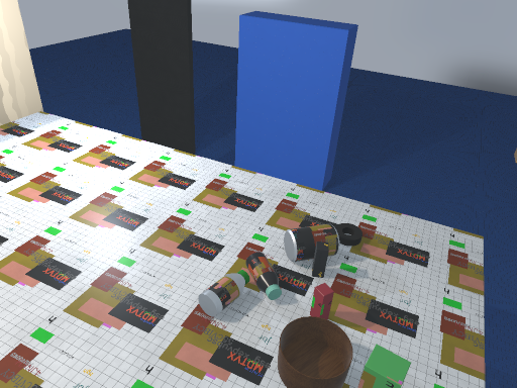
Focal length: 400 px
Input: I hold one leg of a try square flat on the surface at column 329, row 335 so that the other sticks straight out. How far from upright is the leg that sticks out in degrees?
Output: ~88°
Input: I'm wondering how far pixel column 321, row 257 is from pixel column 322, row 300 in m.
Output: ~0.130 meters
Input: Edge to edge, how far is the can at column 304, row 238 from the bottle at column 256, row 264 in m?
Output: ~0.058 meters
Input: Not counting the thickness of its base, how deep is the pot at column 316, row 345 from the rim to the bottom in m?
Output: ~0.059 meters
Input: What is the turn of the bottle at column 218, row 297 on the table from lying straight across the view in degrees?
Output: ~51°
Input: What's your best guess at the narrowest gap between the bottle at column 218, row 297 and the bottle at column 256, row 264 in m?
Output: ~0.011 meters
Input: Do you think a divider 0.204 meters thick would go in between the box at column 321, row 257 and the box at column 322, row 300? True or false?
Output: false
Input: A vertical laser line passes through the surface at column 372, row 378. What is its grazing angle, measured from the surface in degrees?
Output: ~0°
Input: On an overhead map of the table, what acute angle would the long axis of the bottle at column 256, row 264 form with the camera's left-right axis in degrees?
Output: ~68°
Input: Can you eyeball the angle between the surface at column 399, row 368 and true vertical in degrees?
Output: ~90°
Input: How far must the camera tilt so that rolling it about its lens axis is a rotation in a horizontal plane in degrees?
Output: ~58°
